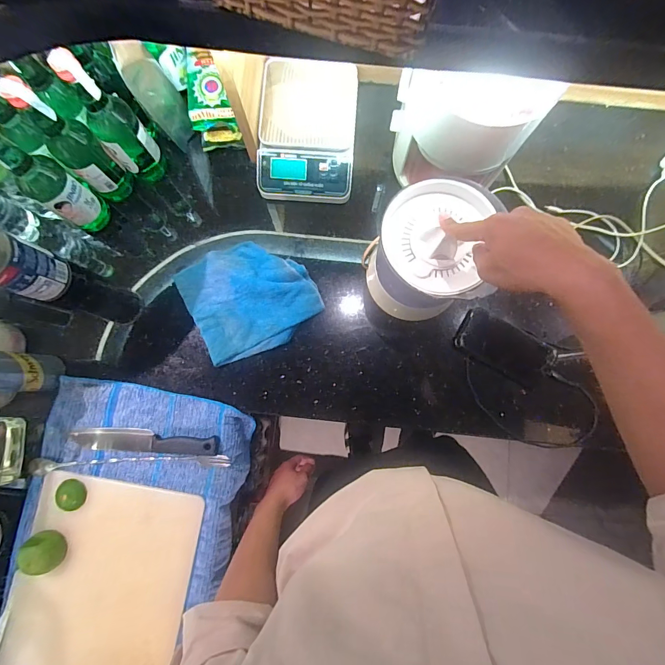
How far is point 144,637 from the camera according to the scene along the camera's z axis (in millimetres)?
542

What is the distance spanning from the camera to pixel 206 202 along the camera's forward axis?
0.797 meters

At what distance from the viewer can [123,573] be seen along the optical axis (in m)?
0.552

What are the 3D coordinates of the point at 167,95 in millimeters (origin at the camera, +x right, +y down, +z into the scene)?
(-255, -365, 570)

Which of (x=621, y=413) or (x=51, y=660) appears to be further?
(x=51, y=660)

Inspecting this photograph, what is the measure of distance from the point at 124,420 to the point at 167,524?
176 mm

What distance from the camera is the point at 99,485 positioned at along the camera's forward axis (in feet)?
1.812

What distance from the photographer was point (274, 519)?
54.7 centimetres

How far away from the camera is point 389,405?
1.927ft

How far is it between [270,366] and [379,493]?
27.1 centimetres

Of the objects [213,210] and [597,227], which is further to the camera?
[213,210]

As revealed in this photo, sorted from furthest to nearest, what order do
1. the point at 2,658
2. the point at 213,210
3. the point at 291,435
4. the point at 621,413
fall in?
the point at 291,435, the point at 213,210, the point at 2,658, the point at 621,413

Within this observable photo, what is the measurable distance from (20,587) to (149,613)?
0.622ft

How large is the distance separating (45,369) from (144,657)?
46.4 centimetres

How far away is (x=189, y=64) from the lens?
582mm

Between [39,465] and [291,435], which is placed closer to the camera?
[39,465]

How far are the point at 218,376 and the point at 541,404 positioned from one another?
52.3cm

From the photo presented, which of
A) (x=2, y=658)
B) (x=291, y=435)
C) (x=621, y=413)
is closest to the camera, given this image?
(x=621, y=413)

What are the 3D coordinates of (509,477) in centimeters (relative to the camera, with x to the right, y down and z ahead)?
(66.9, 55.0, 135.1)

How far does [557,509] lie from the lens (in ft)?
4.472

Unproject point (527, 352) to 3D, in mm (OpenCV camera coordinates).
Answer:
(317, 34, 589)

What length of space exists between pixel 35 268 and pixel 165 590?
0.513 m

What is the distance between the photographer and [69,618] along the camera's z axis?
536 millimetres
